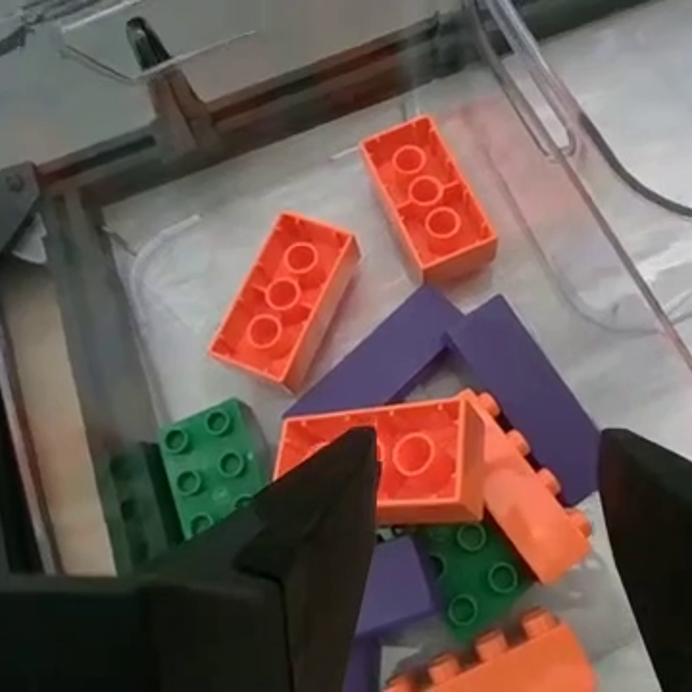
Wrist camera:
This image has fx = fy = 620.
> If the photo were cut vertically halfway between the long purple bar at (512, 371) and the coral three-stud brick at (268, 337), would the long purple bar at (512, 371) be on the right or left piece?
Right.
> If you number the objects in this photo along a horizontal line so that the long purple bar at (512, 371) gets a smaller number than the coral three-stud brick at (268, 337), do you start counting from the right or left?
Right.
